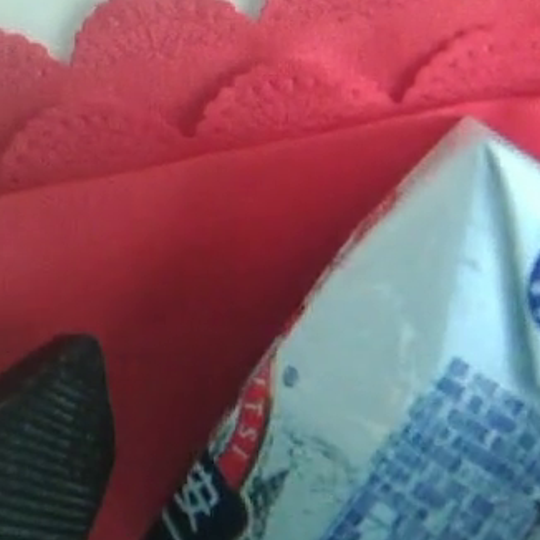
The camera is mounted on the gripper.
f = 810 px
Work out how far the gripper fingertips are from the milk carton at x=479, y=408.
Approximately 2.7 centimeters

